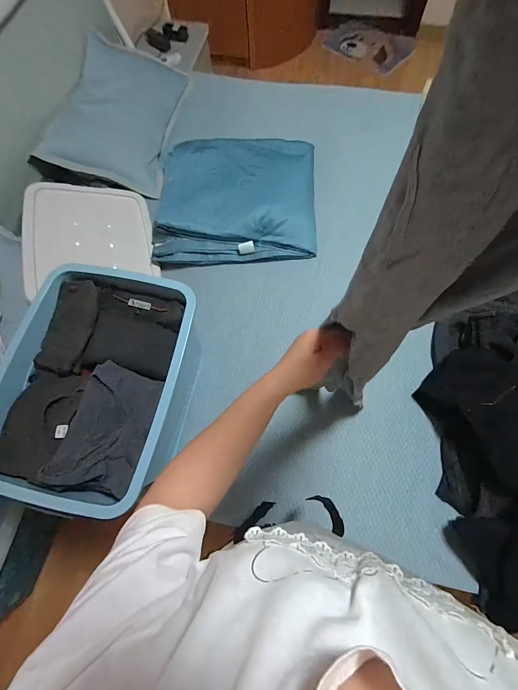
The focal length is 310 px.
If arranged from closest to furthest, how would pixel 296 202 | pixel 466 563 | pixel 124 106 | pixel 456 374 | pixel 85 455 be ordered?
1. pixel 85 455
2. pixel 466 563
3. pixel 456 374
4. pixel 296 202
5. pixel 124 106

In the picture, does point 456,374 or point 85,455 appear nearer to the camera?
point 85,455

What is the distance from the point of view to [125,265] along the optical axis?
1050 mm

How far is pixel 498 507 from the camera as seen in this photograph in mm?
753

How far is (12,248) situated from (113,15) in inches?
48.00

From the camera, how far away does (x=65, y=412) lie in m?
0.669

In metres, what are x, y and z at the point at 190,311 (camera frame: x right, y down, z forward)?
(-0.160, -0.077, 0.720)

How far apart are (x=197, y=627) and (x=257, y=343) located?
34.41 inches

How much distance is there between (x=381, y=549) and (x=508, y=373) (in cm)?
56.9

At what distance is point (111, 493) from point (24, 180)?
1.154 metres

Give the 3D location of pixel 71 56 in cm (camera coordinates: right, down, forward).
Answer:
(-68.9, -106.0, 113.7)

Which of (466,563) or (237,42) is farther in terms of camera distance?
(237,42)

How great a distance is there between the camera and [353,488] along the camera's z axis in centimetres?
85.4

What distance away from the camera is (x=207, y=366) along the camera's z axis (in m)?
0.986

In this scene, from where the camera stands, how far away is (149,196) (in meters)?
1.164

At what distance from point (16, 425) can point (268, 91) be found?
1.879m

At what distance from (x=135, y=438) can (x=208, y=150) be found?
3.433 ft

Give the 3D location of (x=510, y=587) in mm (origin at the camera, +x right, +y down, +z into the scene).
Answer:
(581, 560, 716)

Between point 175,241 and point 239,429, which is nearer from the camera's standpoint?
point 239,429

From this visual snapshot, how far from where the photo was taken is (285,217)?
1035mm

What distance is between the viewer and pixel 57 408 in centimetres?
67.1

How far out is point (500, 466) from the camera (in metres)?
0.756

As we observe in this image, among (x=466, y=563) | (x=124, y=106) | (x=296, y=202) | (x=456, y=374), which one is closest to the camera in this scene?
(x=466, y=563)
